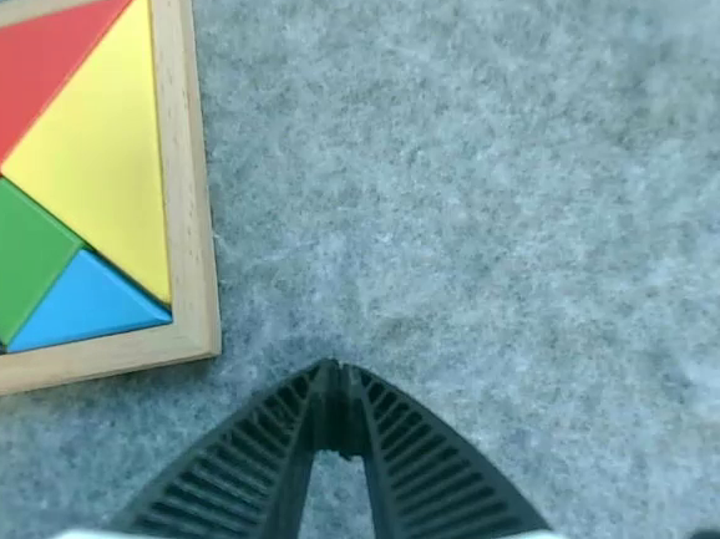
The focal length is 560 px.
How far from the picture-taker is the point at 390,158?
15.5 cm

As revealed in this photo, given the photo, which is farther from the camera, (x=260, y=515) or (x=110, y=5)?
(x=110, y=5)

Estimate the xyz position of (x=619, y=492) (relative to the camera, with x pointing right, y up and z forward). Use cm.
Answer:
(6.0, -5.2, 12.9)

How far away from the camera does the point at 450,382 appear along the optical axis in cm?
14.0

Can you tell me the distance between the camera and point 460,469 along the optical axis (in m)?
0.093

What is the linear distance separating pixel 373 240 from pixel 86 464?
0.097 m

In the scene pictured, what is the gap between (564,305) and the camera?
0.457ft

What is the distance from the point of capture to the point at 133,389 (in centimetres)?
15.4

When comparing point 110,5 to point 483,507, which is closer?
point 483,507

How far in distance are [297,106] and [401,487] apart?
0.113 m

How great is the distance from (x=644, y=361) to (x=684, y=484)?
29 mm

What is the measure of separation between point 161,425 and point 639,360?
12.3cm

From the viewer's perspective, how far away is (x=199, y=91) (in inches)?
6.70

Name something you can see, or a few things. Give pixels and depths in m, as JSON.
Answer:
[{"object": "square wooden tray", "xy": [193, 157], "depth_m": 0.157}]

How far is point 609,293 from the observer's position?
0.138m

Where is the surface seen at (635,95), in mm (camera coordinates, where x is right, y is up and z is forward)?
(73, 46, 147)

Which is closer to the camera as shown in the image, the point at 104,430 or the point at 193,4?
the point at 104,430

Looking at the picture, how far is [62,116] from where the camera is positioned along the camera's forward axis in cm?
16.5
